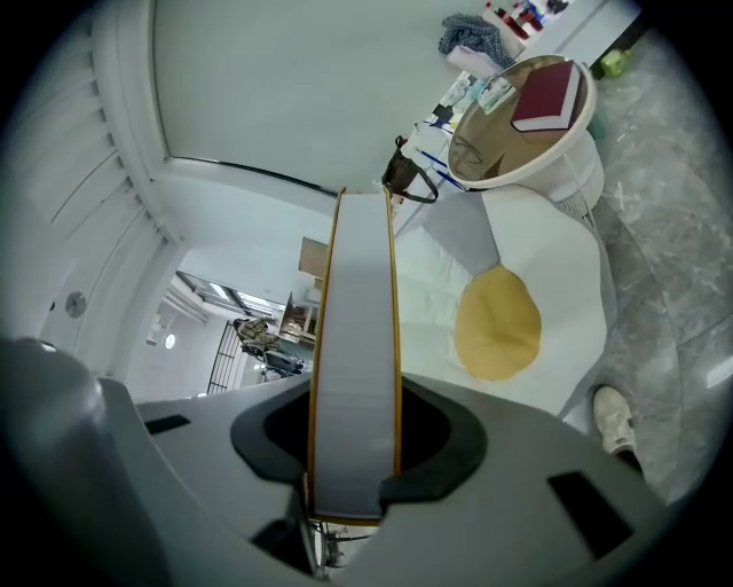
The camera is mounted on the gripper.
The estimated depth of the spot at pixel (237, 267) from the camera is 217 centimetres.
The distance from the camera to the spot at pixel (221, 300) is 515 centimetres.
Going straight from the spot at pixel (521, 307) to the spot at pixel (400, 156) covers 107 centimetres.
Measured in 3D, the distance from the spot at pixel (221, 300) to the spot at pixel (237, 267) is 449 centimetres.
